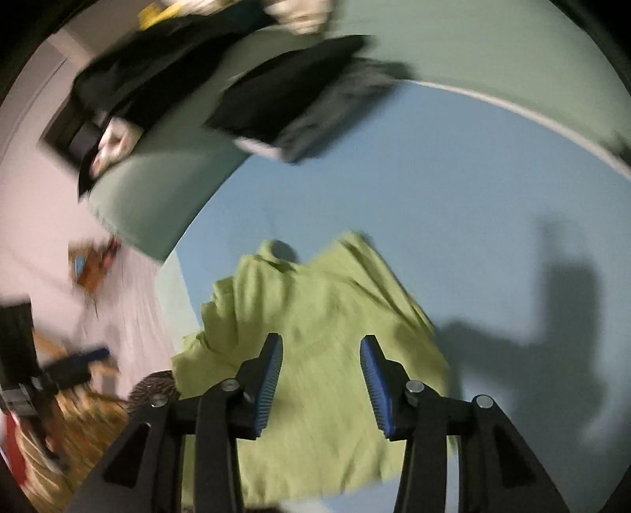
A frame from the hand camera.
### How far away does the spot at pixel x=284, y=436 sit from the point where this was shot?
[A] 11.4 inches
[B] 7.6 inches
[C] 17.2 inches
B

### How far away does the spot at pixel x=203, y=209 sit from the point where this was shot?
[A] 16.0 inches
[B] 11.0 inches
A

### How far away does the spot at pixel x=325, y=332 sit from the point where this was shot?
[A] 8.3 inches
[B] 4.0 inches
A

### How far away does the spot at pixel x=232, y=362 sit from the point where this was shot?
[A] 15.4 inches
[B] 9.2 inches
B

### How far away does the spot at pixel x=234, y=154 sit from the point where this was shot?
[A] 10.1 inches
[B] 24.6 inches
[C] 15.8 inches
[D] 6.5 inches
C

